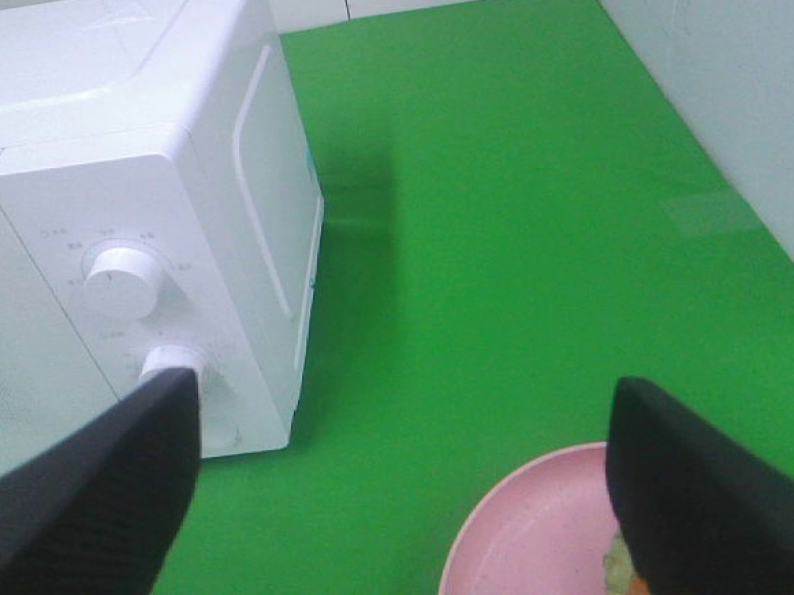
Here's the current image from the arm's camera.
### Figure out if the end effector must move up or down in its own image frame to point at the burger located at 615,565.
down

### Figure out if the end effector must move up or down in its own image frame to point at the pink plate located at 533,528.
down

### How much further along its pointing direction must the tool tip go to reach the level of the pink plate located at 533,528? No need to be exact.
roughly 8 inches

### The burger located at 615,565 — how far ahead of the fingertips along the approach axis? No need to be exact.
roughly 7 inches

### what sideways move puts the gripper in line with the burger located at 615,565? No need to be exact.
4 inches to the right

